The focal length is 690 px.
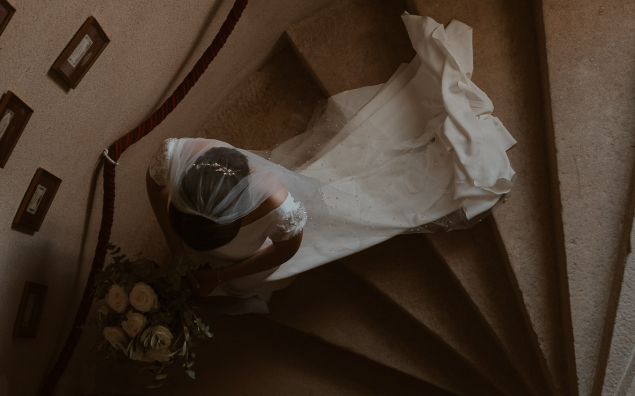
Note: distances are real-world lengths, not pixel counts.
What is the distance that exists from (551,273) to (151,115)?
186 cm

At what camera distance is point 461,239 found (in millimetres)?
3092

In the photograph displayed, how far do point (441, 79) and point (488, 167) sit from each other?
17.7 inches

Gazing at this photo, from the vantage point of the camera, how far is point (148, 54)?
2.72 m

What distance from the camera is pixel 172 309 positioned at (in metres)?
2.71

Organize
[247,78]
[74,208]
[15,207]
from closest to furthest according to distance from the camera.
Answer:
[15,207] < [74,208] < [247,78]

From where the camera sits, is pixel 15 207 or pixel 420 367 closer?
pixel 15 207

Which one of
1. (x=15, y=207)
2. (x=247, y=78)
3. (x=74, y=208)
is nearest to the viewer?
(x=15, y=207)

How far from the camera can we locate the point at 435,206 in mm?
2930

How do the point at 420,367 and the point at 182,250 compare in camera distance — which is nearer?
the point at 182,250

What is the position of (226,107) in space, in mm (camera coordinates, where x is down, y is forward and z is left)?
(-468, 3556, 464)

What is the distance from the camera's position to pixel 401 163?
3019 millimetres

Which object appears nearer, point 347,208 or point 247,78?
point 347,208

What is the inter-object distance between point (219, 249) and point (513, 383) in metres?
1.57

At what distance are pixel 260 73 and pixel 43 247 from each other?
145cm

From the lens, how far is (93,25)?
2286 mm

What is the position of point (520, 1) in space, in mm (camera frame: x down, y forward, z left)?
(-963, 3314, -998)

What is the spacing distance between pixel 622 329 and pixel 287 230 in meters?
1.40

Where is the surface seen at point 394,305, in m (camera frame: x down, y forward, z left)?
(0.52, 3.31, -0.37)

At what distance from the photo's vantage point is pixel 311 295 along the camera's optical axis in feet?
10.8

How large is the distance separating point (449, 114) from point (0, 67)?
1.75m

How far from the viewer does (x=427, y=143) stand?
304cm

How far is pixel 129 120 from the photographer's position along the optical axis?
2896 millimetres
